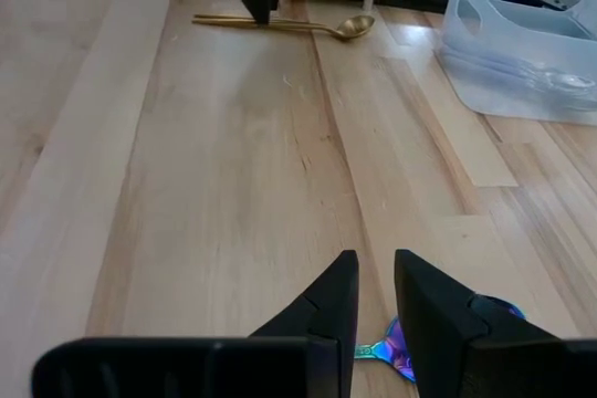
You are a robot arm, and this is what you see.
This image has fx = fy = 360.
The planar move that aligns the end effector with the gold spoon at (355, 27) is zero centimetres left and nine centimetres up.
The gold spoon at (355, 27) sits thirty-seven centimetres from the camera.
